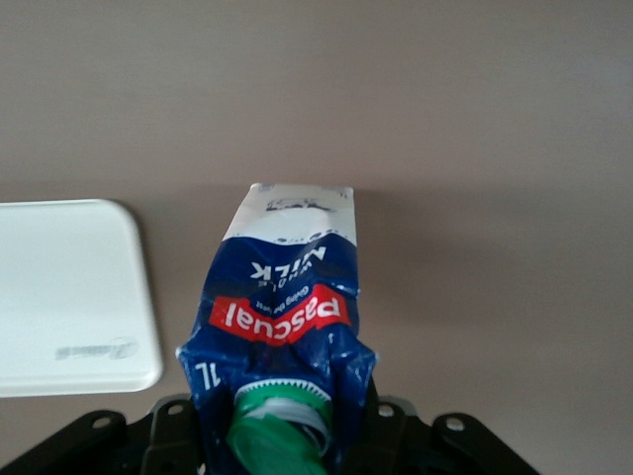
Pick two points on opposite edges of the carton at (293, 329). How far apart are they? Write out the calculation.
Actual size ≈ 5.1 cm
Opposite edges: (193, 329), (358, 329)
Size in the image = 358 - 193 = 165 px
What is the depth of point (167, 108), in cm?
34.8
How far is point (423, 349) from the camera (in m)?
0.42
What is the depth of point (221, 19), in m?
0.33
